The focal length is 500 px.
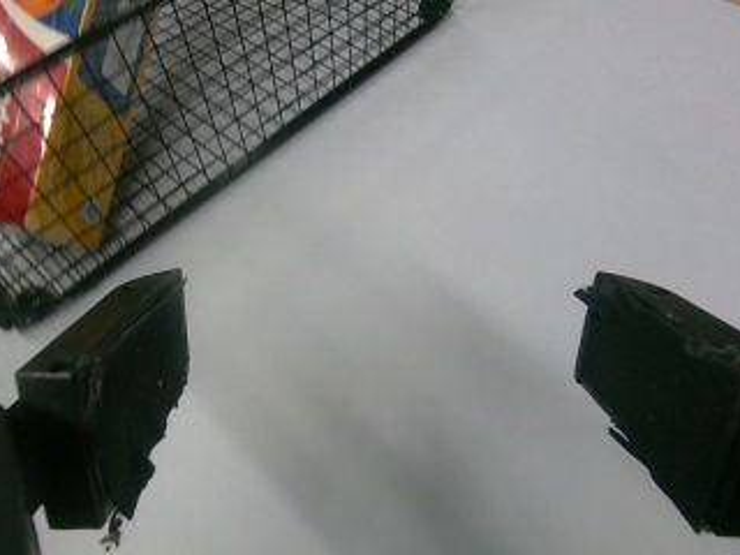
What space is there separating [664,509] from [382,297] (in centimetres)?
12.8

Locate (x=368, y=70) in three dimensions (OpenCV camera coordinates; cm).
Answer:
(-0.1, -12.3, 29.9)

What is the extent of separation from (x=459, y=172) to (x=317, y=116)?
0.281 ft

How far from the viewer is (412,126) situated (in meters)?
0.279

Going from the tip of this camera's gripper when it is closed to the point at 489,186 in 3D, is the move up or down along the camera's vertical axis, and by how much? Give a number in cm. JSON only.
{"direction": "up", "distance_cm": 5.4}

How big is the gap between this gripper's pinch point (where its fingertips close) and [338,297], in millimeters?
112

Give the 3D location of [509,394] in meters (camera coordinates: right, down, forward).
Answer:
(0.055, 0.046, 0.203)

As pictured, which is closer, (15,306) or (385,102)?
(15,306)

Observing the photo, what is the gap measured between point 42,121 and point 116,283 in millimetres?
76

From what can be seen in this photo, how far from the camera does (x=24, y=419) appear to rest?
0.059m

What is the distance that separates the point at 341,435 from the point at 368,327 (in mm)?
47

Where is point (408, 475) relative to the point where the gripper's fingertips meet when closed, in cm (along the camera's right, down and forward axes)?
(1.4, 6.4, 7.3)

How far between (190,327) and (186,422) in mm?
42

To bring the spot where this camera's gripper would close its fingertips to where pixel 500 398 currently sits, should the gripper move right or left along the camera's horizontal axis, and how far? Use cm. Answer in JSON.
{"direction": "right", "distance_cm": 5.1}

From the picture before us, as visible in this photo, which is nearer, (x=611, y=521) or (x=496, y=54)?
(x=611, y=521)

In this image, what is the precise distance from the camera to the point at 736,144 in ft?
0.897

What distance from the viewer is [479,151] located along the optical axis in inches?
10.63

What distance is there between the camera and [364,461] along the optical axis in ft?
0.617

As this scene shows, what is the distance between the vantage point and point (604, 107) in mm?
287

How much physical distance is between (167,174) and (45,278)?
7.9 cm

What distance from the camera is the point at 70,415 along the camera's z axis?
59 millimetres

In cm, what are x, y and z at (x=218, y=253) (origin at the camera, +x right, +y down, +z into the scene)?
(-7.2, -1.2, 23.4)

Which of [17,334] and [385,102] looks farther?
[385,102]

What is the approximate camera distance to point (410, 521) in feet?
0.584

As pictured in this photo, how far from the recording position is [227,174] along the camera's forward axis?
255 mm
